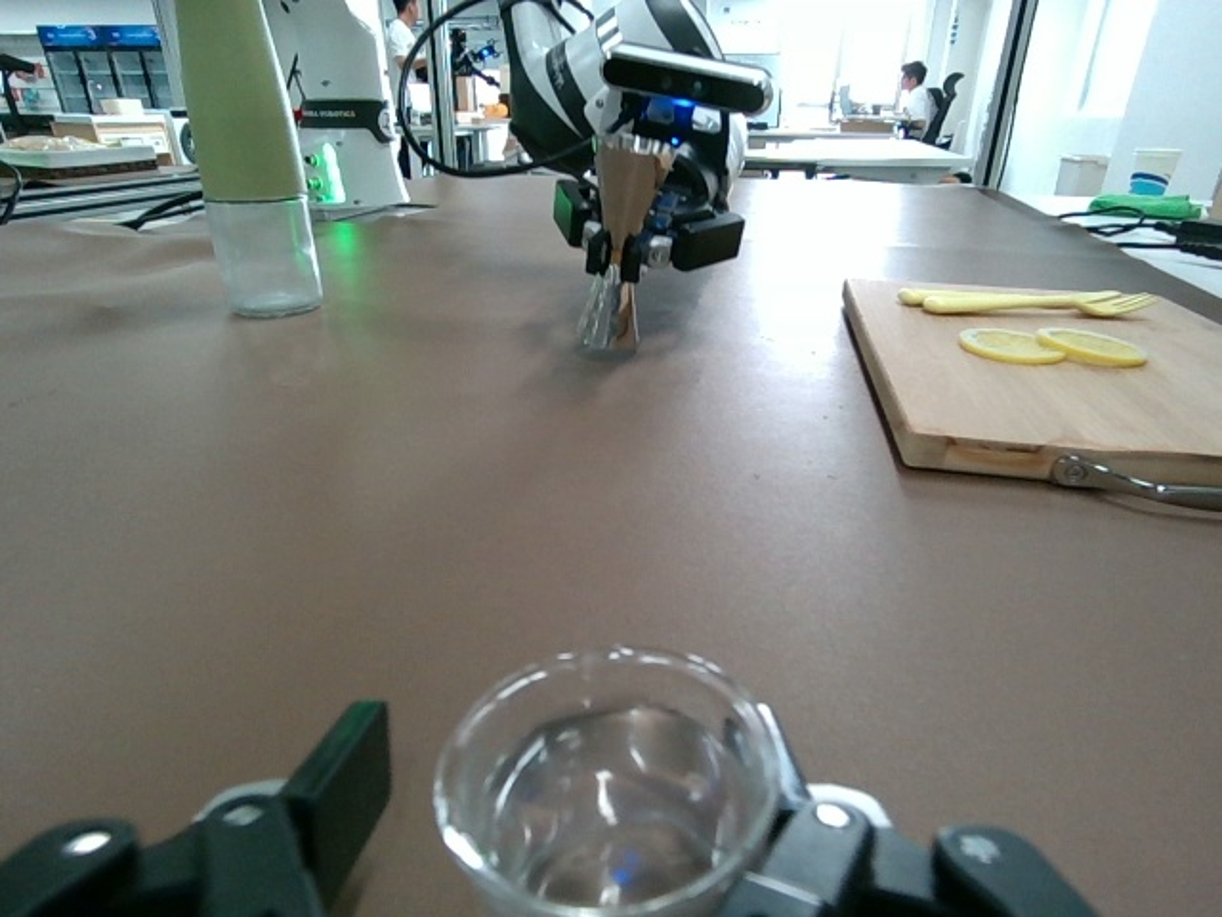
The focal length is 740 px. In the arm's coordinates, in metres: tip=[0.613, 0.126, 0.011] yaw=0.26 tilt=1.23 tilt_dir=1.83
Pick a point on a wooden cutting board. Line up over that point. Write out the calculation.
Wooden cutting board: pixel (965, 411)
Going straight down, the gripper lands at: (567, 731)
Offset right in the image ≈ 0.175 m
Offset up in the image ≈ 0.190 m
Image right, in the arm's axes = (cos(yaw), sin(yaw)) = (cos(0.26), sin(0.26)) = (0.966, 0.257)
Image up, in the arm's axes = (-sin(yaw), cos(yaw)) = (-0.257, 0.966)
Move = offset right × image right + offset up × image up = 0.175 × (0.966, 0.257) + 0.190 × (-0.257, 0.966) = (0.120, 0.229) m
Goal = tip + move = (0.613, 0.126) + (0.120, 0.229) = (0.733, 0.355) m
Distance to move = √(0.120² + 0.229²) = 0.259 m
Lined up to begin with (within 0.02 m)? 0.259 ≥ 0.02, so no
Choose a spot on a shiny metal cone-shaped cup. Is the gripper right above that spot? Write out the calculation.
Shiny metal cone-shaped cup: pixel (634, 163)
Going straight down, the gripper lands at: (567, 731)
Offset right in the image ≈ 0.027 m
Offset up in the image ≈ 0.321 m
Image right, in the arm's axes = (cos(yaw), sin(yaw)) = (cos(0.26), sin(0.26)) = (0.966, 0.257)
Image up, in the arm's axes = (-sin(yaw), cos(yaw)) = (-0.257, 0.966)
Move = offset right × image right + offset up × image up = 0.027 × (0.966, 0.257) + 0.321 × (-0.257, 0.966) = (-0.056, 0.317) m
Goal = tip + move = (0.613, 0.126) + (-0.056, 0.317) = (0.557, 0.443) m
Distance to move = √((-0.056)² + 0.317²) = 0.322 m
Lined up (within 0.02 m)? 0.322 ≥ 0.02, so no
